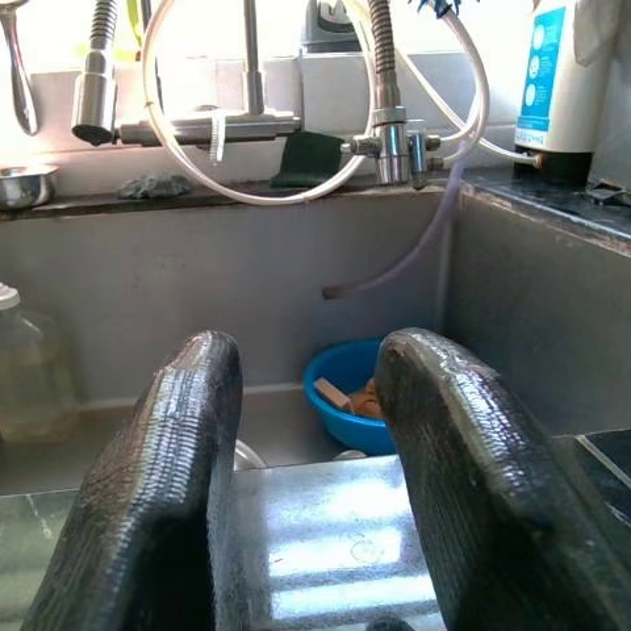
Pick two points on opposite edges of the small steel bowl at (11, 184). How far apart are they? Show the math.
True size ~ 4.0 cm
Opposite edges: (10, 169), (13, 209)
Apparent size = sqrt((13 - 10)**2 + (209 - 169)**2) = 40 px
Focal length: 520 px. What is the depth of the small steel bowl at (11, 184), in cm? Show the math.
Depth = focal length * true size / apparent size = 520 * 4.0 / 40 = 52.0 cm
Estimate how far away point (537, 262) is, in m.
0.410
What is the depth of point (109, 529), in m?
0.055
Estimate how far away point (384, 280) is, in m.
0.582
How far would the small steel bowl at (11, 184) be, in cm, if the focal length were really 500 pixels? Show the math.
Depth = focal length * true size / apparent size = 500 * 4.0 / 40 = 50.0 cm
